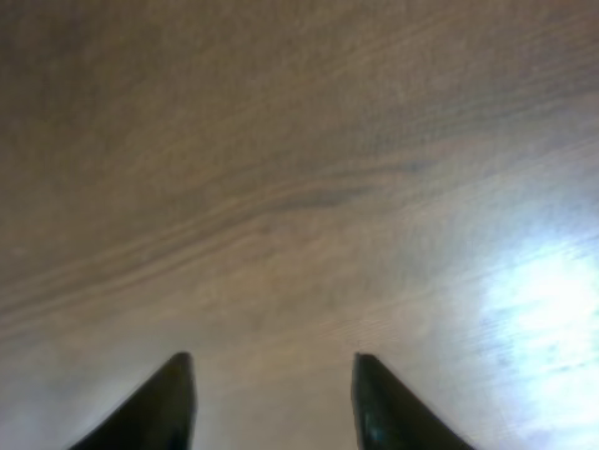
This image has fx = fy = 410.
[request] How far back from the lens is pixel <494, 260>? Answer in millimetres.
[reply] 244 millimetres
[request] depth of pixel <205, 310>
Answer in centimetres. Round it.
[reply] 26 centimetres
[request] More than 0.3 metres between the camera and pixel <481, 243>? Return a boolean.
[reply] false
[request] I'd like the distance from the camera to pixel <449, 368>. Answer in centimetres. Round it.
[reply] 26 centimetres
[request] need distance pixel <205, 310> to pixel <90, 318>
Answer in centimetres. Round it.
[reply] 8 centimetres
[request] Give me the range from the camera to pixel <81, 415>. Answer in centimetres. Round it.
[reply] 29 centimetres
